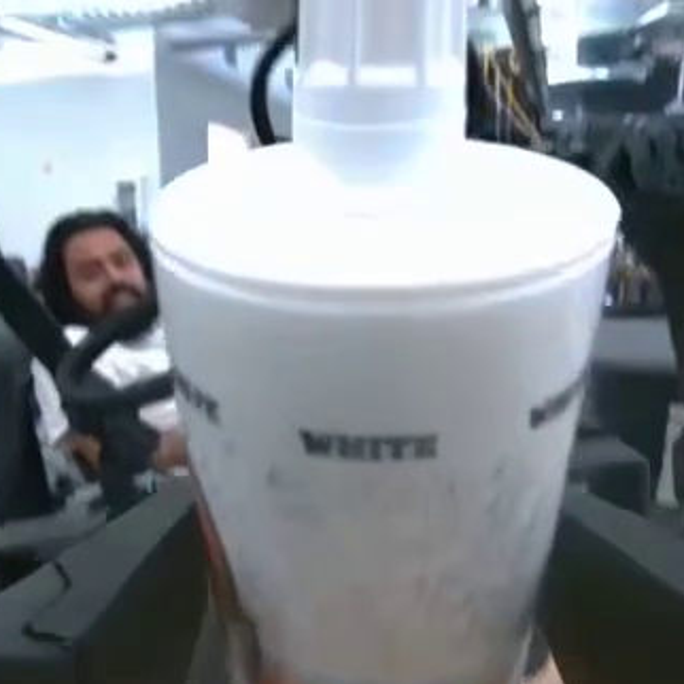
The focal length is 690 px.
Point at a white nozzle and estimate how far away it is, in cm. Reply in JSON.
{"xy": [379, 107], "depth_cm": 6.8}
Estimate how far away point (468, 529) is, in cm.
7.4
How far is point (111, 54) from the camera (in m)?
4.23
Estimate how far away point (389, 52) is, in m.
0.07
